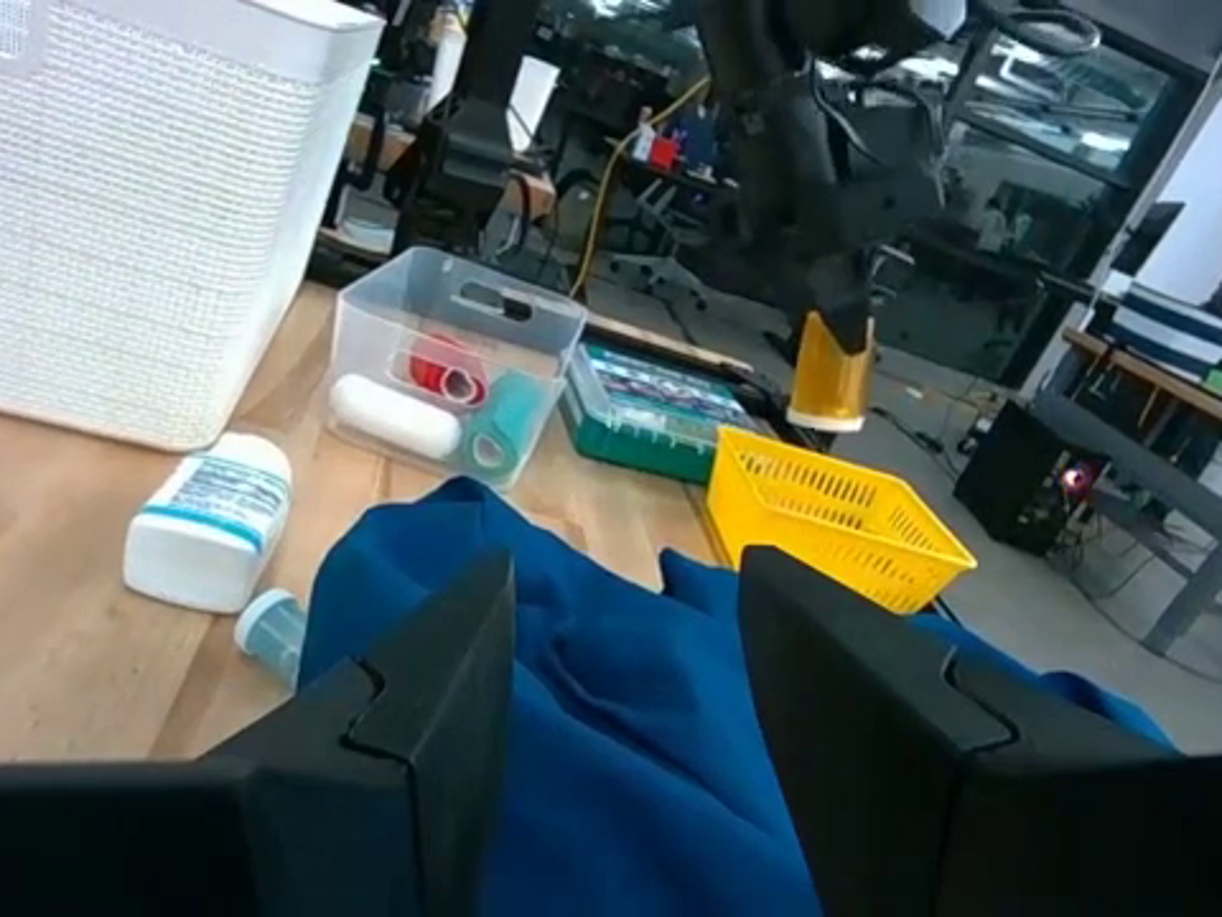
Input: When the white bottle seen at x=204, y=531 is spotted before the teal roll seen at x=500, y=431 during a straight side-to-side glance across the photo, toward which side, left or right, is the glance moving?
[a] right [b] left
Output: [a]
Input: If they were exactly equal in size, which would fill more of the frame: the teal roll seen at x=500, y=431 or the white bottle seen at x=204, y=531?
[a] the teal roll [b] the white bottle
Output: [b]
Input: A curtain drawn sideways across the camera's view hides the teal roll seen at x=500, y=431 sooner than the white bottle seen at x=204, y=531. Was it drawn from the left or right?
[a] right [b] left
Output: [a]
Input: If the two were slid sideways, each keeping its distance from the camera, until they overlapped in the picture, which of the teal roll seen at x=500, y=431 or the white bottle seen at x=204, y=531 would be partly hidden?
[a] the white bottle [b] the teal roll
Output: [b]
